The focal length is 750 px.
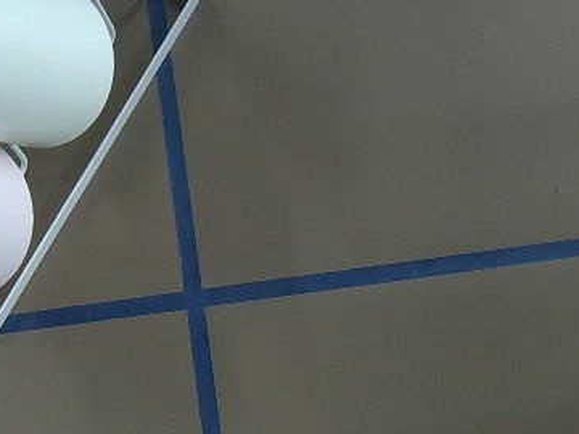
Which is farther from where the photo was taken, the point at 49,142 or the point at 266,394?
the point at 266,394

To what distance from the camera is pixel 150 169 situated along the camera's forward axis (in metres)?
0.41

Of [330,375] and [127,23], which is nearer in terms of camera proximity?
[330,375]

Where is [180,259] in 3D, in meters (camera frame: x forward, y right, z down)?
(0.403, -0.059, 0.023)

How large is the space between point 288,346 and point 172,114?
0.14 metres

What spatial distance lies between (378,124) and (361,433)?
169 mm

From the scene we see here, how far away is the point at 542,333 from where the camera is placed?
0.41 metres

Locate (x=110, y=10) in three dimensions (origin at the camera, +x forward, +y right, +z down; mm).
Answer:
(425, -102, -118)

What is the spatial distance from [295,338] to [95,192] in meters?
0.14

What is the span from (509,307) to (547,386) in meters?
0.05

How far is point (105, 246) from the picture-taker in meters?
0.40

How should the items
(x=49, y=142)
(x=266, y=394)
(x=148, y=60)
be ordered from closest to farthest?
(x=49, y=142) < (x=266, y=394) < (x=148, y=60)

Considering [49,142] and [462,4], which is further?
[462,4]

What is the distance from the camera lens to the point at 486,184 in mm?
425

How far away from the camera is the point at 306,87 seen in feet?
1.40

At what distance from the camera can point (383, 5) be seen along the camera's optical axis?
1.442 feet

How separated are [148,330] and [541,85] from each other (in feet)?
0.84

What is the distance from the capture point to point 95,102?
1.053 ft

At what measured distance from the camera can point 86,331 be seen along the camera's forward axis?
15.42 inches

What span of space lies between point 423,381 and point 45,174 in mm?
234

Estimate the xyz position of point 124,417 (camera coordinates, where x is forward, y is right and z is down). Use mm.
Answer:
(385, -87, 106)

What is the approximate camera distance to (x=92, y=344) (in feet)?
1.28

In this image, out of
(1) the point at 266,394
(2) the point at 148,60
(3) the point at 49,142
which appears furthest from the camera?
(2) the point at 148,60
